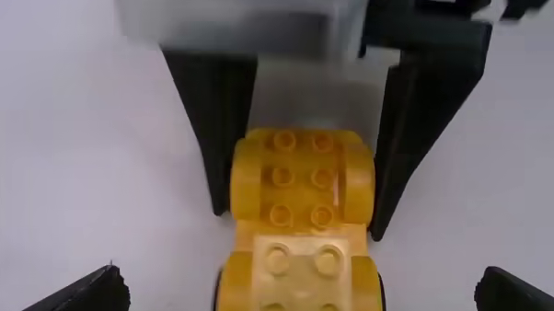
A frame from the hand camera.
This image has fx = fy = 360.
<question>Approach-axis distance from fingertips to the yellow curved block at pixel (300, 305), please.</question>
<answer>Measured along the approach axis, the fingertips are short of the yellow curved block at pixel (300, 305) by 1.6 cm.</answer>
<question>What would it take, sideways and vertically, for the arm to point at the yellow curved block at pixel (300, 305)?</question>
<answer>Lining the jaws up with the yellow curved block at pixel (300, 305) requires a translation of 0.1 cm to the right and 2.5 cm down.</answer>
